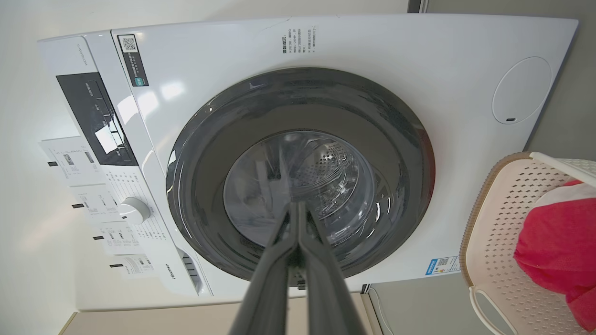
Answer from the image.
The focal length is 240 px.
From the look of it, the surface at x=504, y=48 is 344 mm from the camera.
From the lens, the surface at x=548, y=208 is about 388 mm away.
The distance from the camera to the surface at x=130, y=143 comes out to 384 mm.
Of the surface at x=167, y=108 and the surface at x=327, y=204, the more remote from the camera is the surface at x=327, y=204.
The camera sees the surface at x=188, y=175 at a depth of 383 mm.
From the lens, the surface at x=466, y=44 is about 337 mm away.
